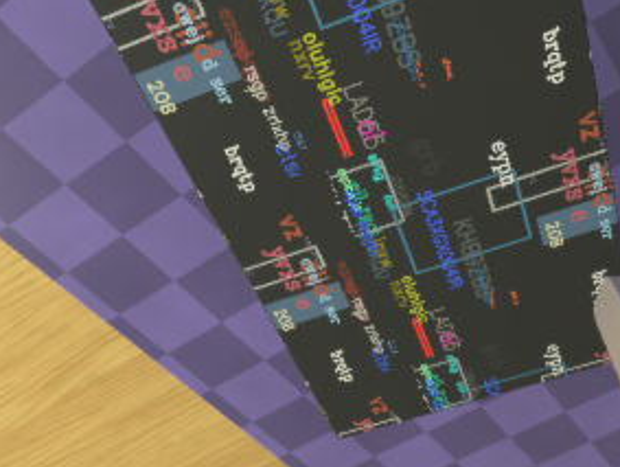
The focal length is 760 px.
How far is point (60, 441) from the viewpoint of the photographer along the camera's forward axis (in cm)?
152.9

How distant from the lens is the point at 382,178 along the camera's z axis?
0.901 feet

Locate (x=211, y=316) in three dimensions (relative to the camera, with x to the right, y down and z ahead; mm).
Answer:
(-50, 41, 380)

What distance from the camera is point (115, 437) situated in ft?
5.029

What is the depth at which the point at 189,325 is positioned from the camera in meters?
0.383

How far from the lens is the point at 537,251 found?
11.90 inches

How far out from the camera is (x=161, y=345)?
0.390 metres

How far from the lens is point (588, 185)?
0.931 feet

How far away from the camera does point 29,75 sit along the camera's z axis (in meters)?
0.291
